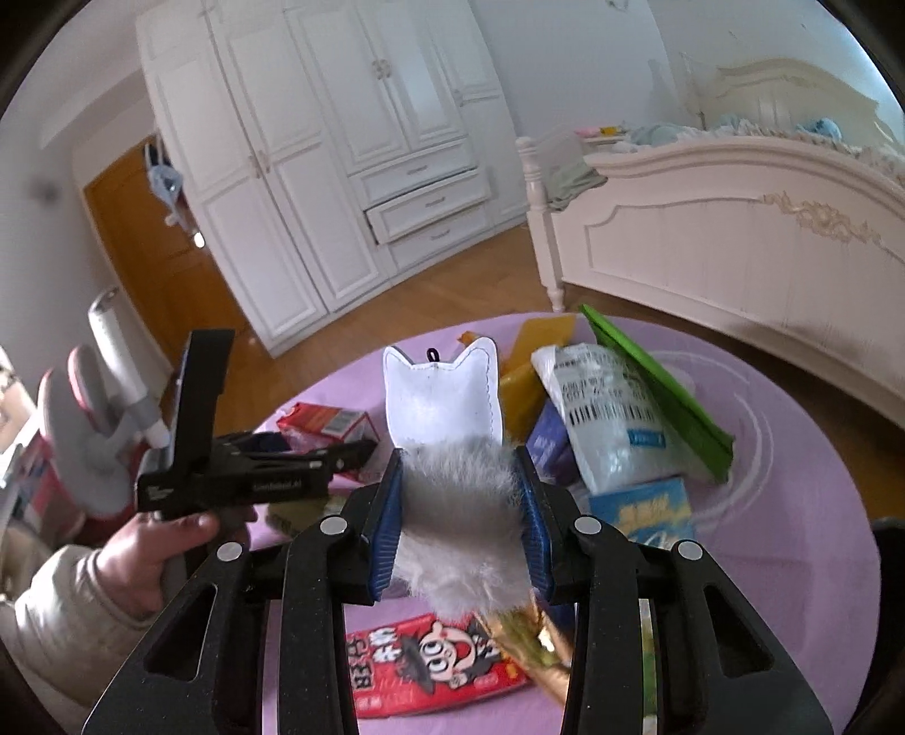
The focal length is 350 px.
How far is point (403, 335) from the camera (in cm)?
167.8
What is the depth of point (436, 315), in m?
1.74
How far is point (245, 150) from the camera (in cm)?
139.4
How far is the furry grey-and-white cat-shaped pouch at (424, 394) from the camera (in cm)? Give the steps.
Actual size ≈ 4.3 cm
Edge pixels: (385, 398), (497, 389)
Size in the image = √((497 - 385)² + (398 - 389)²) = 112 px
Distance = focal length × actual size / size in the image = 350 × 4.3 / 112 = 13.4 cm
